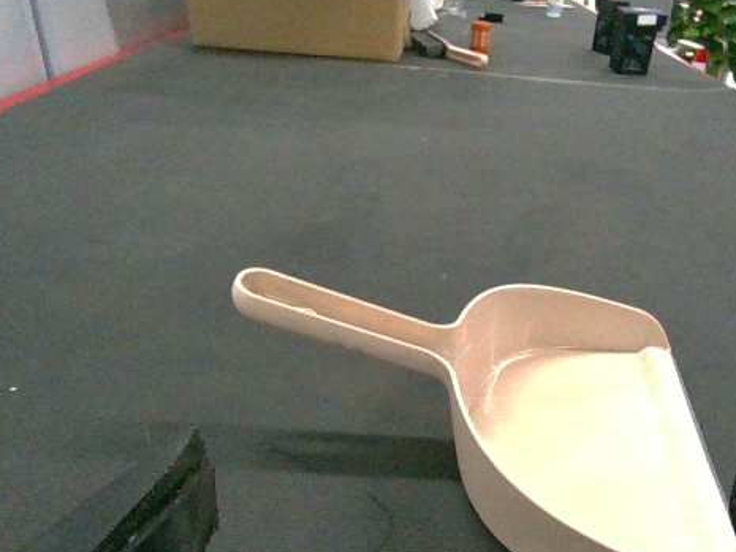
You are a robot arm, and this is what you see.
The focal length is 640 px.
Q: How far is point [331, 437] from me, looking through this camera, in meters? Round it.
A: About 0.40 meters from the camera.
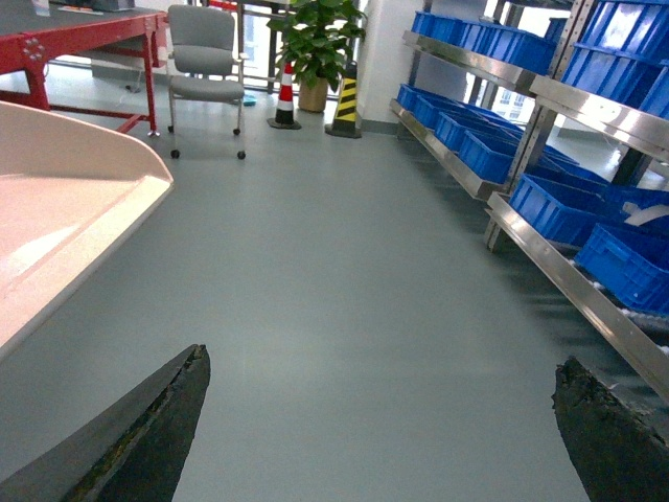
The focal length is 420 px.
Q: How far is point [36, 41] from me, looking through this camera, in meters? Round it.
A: About 1.60 meters from the camera.
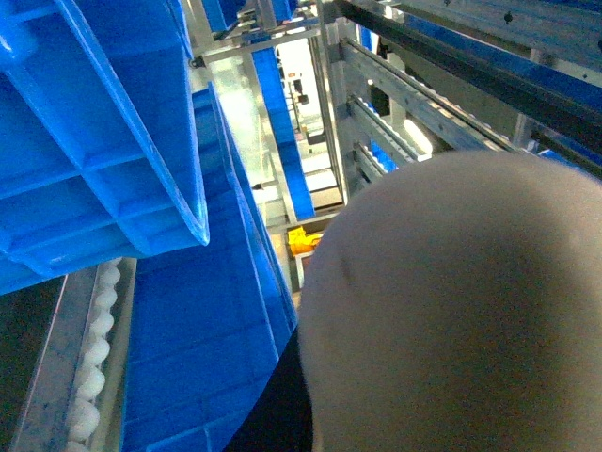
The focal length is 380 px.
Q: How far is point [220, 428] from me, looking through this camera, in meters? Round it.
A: About 0.35 meters from the camera.
